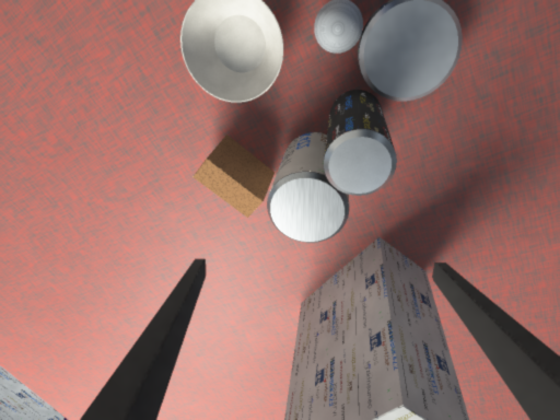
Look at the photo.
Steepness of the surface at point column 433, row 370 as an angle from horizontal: 90°
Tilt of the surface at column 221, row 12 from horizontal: 52°
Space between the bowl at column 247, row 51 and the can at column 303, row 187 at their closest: 6.1 centimeters
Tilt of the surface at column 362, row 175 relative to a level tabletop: 0°
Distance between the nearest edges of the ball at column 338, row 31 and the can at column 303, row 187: 8.3 centimeters
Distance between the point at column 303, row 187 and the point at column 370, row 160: 6.7 centimeters
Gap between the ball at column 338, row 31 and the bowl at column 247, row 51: 3.0 centimeters
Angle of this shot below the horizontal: 58°
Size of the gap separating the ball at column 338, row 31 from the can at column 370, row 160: 3.9 centimeters
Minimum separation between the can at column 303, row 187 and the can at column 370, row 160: 0.5 centimeters
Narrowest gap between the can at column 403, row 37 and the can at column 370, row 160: 0.7 centimeters
